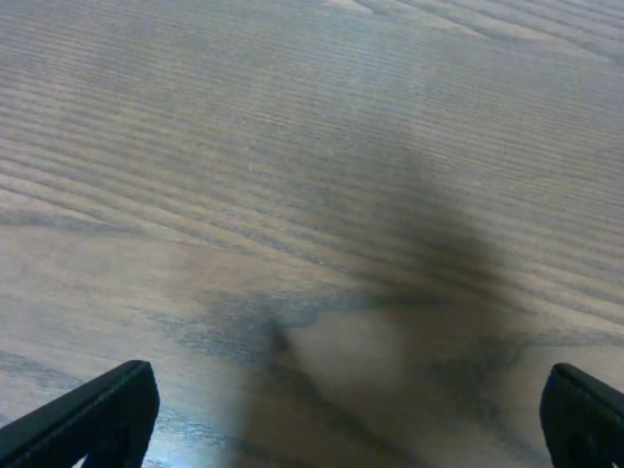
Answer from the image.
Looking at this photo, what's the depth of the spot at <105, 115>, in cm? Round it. 23
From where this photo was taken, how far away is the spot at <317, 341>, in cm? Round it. 18
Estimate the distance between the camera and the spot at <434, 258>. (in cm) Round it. 20
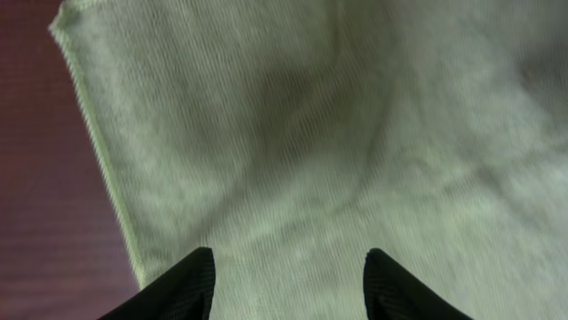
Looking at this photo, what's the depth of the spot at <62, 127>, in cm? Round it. 15
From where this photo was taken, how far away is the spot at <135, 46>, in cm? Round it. 15
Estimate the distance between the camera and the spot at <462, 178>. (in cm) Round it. 17
